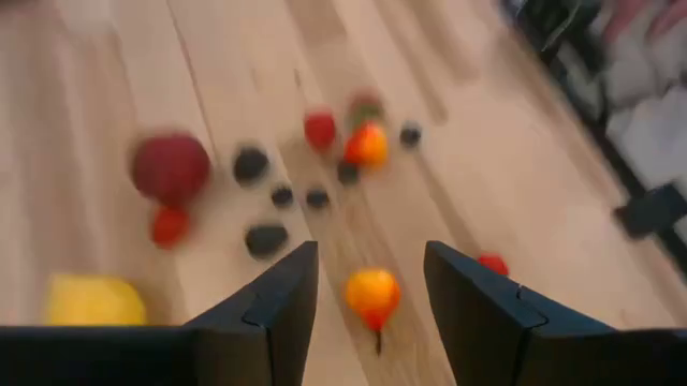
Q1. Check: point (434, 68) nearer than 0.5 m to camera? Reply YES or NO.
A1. YES

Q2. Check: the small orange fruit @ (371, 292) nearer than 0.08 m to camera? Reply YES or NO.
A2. NO

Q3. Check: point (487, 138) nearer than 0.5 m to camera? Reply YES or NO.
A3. YES

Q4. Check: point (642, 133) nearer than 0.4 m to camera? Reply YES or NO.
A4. YES

